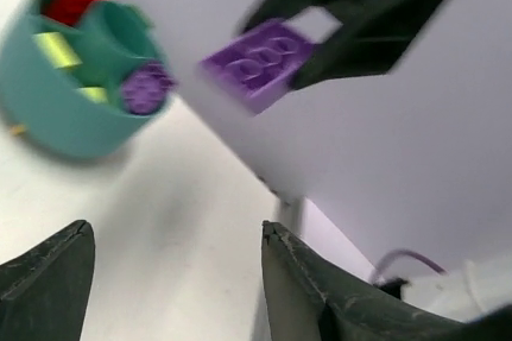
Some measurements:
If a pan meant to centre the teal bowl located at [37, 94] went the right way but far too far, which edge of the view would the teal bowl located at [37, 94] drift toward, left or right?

right

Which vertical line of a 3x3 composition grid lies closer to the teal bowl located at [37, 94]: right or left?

left

